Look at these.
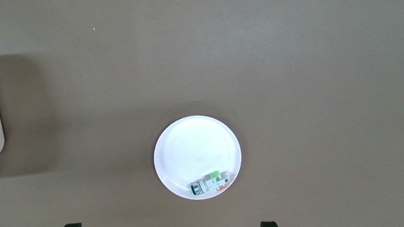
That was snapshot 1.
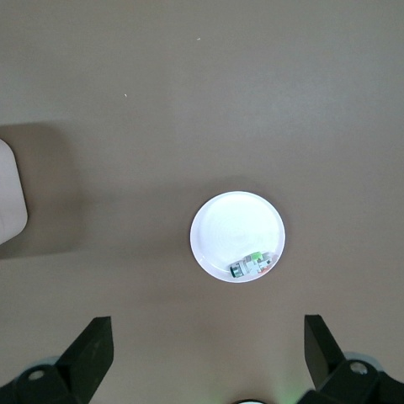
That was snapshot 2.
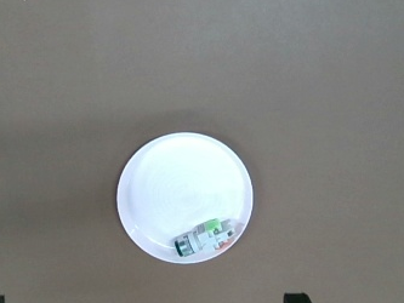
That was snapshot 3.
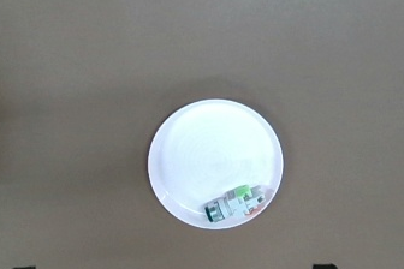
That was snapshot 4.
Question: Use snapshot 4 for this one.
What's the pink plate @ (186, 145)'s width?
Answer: roughly 185 millimeters

